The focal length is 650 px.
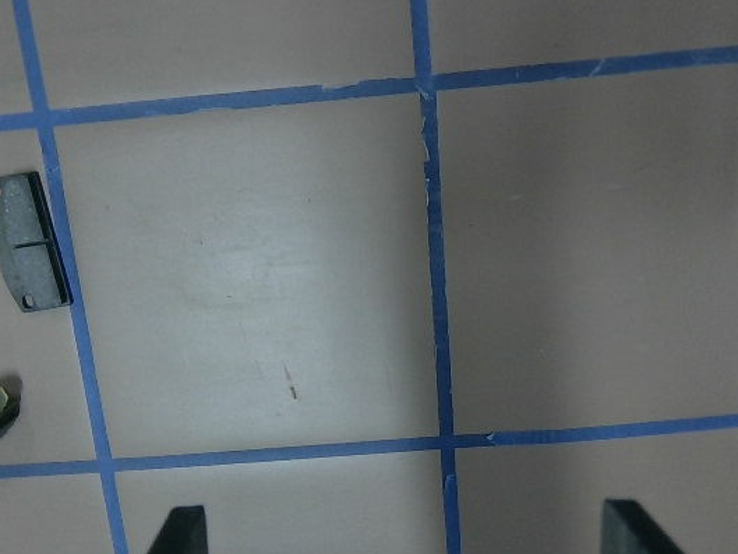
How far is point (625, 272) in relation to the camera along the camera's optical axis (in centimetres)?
42.4

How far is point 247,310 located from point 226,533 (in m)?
0.169

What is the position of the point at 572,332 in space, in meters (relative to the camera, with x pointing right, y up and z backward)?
(0.135, -0.037, -0.433)

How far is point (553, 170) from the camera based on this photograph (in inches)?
16.14

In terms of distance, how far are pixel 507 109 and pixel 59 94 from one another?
27.8 cm

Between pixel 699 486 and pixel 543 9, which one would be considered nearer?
pixel 543 9

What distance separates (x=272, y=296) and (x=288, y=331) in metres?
0.026

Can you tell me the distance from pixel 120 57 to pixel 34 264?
14.2 centimetres

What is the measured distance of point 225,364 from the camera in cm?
43.7

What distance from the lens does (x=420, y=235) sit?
0.419m

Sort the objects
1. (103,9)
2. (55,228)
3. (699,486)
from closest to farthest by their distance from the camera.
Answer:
(103,9), (55,228), (699,486)

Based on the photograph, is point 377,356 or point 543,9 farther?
point 377,356

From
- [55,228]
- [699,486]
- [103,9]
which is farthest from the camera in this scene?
[699,486]

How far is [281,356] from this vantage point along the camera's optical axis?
436 mm

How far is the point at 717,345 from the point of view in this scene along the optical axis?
43.4 cm

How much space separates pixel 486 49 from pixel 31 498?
1.437 feet

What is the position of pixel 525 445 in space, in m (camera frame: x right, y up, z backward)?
(0.108, -0.117, -0.450)

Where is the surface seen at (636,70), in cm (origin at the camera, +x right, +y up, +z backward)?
(16.2, 12.5, -39.7)

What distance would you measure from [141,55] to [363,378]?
0.250 m

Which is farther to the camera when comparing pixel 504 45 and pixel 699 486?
pixel 699 486

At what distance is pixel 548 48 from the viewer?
394 millimetres

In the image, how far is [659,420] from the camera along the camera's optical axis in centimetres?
44.6

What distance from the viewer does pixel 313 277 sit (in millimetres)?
424
